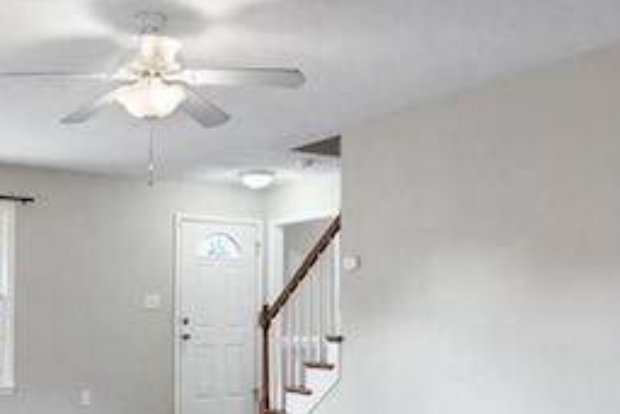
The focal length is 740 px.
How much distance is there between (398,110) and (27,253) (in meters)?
3.46

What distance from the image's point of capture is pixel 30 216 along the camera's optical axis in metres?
6.50

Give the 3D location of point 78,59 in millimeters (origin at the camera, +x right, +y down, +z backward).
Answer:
(-1228, -778, -3898)

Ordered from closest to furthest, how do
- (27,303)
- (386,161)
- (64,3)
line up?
(64,3), (386,161), (27,303)

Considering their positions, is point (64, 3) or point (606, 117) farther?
point (606, 117)

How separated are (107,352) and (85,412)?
24.5 inches

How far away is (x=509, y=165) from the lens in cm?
462

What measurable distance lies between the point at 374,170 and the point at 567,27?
177 centimetres

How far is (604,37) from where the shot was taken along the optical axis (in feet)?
13.6

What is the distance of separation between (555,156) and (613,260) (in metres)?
0.65

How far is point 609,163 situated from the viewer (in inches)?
165

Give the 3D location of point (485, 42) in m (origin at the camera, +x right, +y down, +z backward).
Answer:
(0.81, -0.78, -4.10)

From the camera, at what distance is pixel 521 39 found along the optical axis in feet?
13.4

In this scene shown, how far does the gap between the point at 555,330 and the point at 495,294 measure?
43cm

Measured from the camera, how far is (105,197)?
277 inches

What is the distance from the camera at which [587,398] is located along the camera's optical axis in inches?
162

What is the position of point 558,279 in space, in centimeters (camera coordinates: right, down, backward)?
(127, 42, -432)

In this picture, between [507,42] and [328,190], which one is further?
[328,190]

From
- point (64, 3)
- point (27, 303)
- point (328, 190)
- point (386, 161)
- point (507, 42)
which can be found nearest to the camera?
point (64, 3)

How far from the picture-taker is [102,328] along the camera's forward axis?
6.86 meters

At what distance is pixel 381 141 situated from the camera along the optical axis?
544cm

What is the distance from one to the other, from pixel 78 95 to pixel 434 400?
115 inches

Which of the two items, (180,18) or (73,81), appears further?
(73,81)
